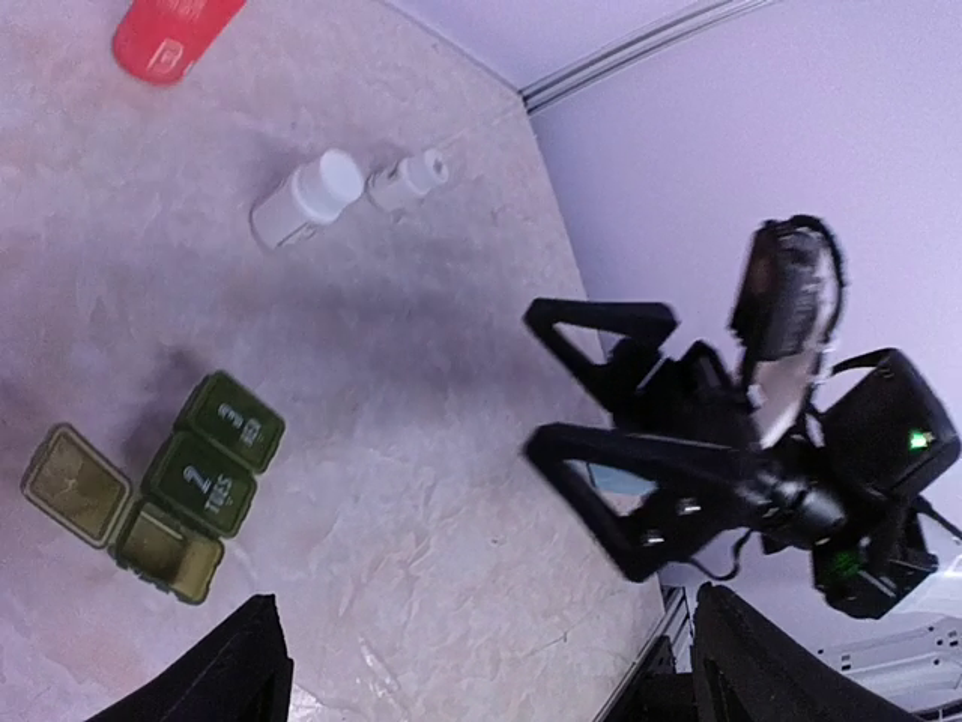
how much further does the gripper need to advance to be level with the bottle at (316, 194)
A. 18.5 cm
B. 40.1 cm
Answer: A. 18.5 cm
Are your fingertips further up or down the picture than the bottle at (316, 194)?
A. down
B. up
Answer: A. down
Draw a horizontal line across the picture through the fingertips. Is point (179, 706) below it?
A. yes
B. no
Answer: A. yes
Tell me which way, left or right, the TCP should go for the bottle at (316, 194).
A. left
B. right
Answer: A. left
